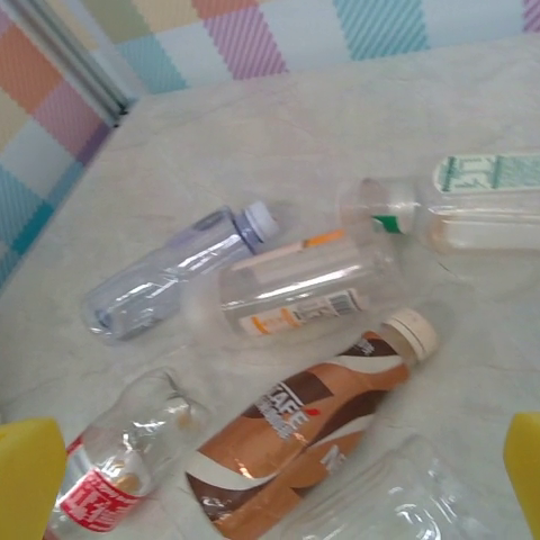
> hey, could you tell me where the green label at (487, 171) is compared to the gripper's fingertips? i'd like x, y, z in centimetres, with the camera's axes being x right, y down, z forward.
(12.6, -9.5, 17.1)
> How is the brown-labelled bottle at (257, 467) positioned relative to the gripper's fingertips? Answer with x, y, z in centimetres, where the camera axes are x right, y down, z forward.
(-1.1, 6.7, 13.7)
